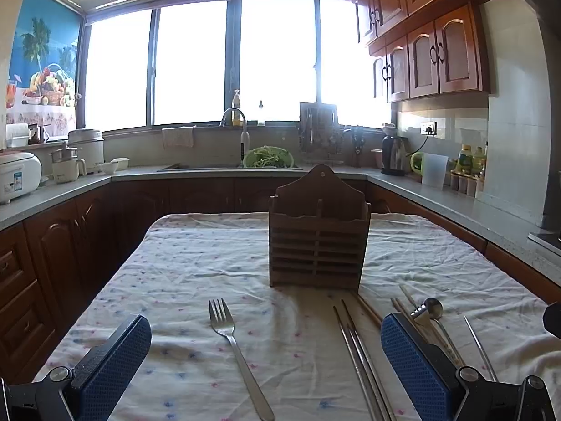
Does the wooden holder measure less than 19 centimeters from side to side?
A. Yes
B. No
A
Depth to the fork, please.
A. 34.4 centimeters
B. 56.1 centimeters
A
